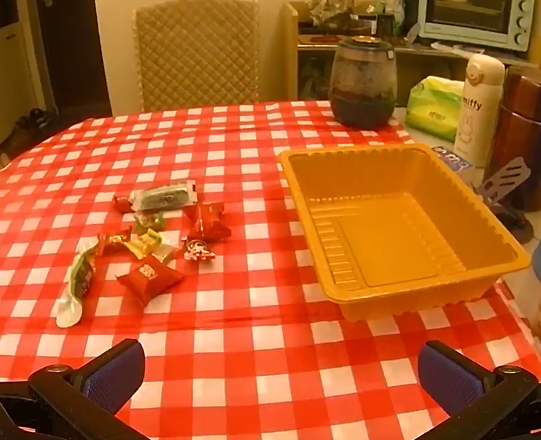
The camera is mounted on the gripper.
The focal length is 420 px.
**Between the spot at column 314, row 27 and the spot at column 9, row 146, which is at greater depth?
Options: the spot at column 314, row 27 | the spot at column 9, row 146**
the spot at column 9, row 146

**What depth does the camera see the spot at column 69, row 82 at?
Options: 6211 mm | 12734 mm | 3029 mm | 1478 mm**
3029 mm

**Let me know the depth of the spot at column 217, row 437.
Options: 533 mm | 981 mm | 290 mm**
290 mm

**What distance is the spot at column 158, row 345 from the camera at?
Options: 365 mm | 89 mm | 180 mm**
365 mm

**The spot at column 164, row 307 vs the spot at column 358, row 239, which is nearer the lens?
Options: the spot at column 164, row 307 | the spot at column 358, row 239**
the spot at column 164, row 307

